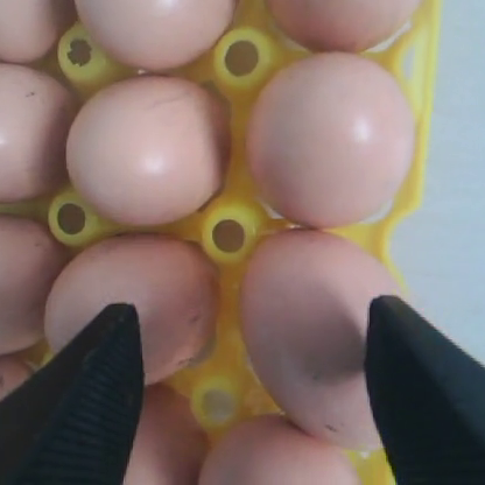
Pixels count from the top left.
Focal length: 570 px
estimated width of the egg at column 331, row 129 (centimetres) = 4.2
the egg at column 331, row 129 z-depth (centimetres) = 13.2
